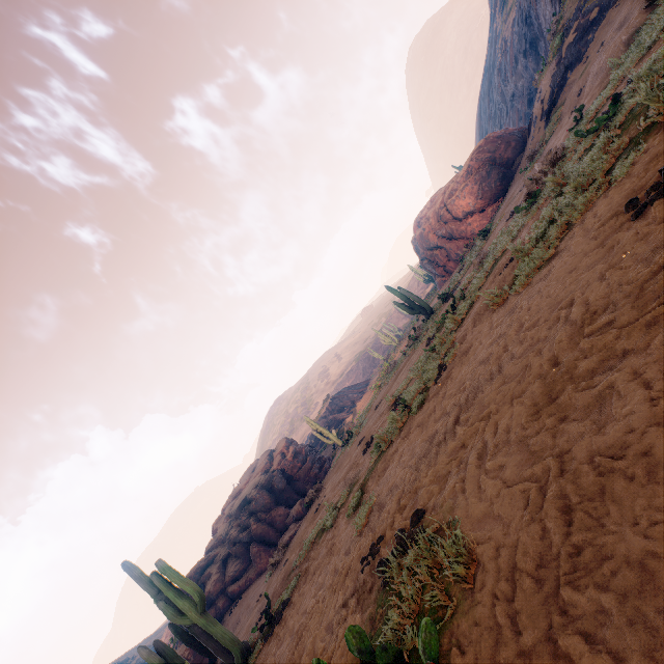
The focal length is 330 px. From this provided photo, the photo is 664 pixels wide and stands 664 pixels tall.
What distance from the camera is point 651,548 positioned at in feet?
4.34

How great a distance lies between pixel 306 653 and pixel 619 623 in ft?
15.1

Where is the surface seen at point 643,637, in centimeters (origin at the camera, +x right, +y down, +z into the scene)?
(111, 108, 118)

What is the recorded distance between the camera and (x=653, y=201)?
294cm

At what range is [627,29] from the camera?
10.5 meters

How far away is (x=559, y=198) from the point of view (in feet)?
20.2

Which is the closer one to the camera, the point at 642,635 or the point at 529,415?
the point at 642,635

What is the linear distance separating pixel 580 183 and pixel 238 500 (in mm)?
23179

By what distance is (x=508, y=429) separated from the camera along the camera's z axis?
2.96 m

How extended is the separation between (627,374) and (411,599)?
7.31ft

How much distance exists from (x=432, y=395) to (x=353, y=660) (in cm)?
442

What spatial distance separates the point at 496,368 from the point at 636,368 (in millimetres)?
2230

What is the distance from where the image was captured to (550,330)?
3.38 m

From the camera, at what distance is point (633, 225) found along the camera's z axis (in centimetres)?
311

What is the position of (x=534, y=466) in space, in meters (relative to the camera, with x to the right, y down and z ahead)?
(1.39, 0.92, 2.27)

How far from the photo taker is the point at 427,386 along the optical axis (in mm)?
7449

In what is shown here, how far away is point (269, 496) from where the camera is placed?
19.2 meters

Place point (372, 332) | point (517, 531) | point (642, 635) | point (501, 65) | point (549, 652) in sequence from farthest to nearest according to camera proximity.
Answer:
point (372, 332), point (501, 65), point (517, 531), point (549, 652), point (642, 635)

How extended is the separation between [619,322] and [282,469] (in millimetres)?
21564

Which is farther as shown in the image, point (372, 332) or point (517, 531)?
point (372, 332)

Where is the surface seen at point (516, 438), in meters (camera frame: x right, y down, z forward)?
(1.53, 0.89, 2.76)

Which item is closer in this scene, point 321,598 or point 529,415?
point 529,415

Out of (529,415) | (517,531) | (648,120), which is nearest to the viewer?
(517,531)
